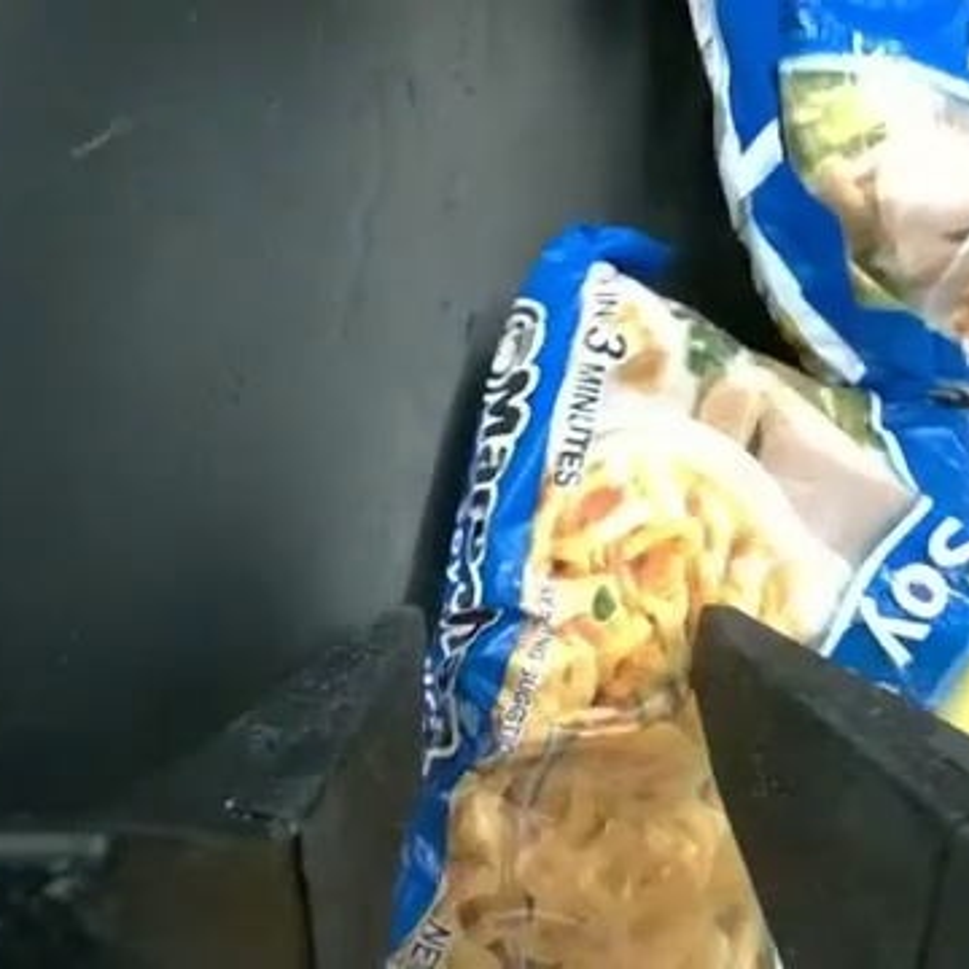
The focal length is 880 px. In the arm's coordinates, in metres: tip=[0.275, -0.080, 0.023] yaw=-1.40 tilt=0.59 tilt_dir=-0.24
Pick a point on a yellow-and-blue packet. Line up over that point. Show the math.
Yellow-and-blue packet: at (542, 582)
Going straight down, the gripper lands at: (564, 644)
Offset right in the image ≈ -0.003 m
Offset up in the image ≈ 0.008 m
Image right, in the arm's axes = (cos(yaw), sin(yaw)) = (cos(-1.40), sin(-1.40)) = (0.170, -0.985)
Image up, in the arm's axes = (-sin(yaw), cos(yaw)) = (0.985, 0.170)
Move = offset right · image right + offset up · image up = -0.003 · (0.170, -0.985) + 0.008 · (0.985, 0.170) = (0.007, 0.004) m
Target = tip + move = (0.275, -0.080) + (0.007, 0.004) = (0.282, -0.076) m
Length of the move = √(0.007² + 0.004²) = 0.008 m
Lined up before moving (within 0.02 m)? 0.008 < 0.02, so yes
